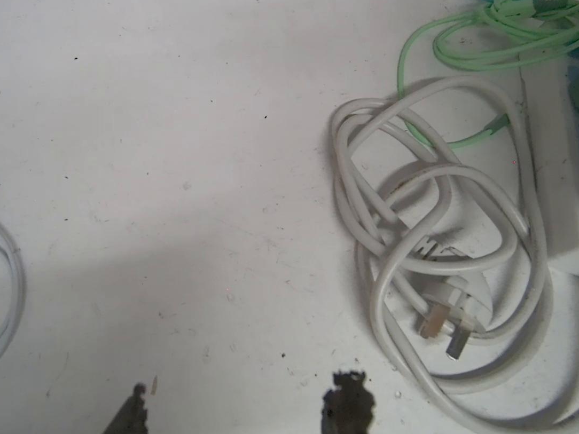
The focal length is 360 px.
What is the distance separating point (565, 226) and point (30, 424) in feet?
1.02

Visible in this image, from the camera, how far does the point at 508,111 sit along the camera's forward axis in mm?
294

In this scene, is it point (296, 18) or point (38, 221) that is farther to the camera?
point (296, 18)

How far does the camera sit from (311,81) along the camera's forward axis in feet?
0.89

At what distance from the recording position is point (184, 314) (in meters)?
0.19

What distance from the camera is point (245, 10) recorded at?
0.935ft

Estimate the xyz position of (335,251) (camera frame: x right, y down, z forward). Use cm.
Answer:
(2.5, 1.9, 22.4)

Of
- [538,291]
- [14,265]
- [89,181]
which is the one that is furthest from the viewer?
[538,291]

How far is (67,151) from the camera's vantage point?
209mm

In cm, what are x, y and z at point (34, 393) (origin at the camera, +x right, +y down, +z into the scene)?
(-12.5, 8.1, 16.1)

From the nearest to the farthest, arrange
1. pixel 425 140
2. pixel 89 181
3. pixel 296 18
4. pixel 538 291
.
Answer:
pixel 89 181
pixel 538 291
pixel 425 140
pixel 296 18

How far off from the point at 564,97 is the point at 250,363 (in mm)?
261

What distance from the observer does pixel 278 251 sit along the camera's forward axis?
216mm

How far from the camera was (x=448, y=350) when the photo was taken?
0.696 feet

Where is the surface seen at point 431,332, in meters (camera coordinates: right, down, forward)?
(0.074, 0.058, 0.212)

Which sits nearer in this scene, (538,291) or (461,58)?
(538,291)

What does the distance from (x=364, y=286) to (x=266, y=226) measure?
65mm

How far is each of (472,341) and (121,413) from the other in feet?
0.65

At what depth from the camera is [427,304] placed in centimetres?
21.6

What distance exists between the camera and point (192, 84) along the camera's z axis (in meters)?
0.25

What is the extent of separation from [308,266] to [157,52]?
0.594 ft

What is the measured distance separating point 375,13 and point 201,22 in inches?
5.71

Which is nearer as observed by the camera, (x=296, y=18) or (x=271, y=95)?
(x=271, y=95)
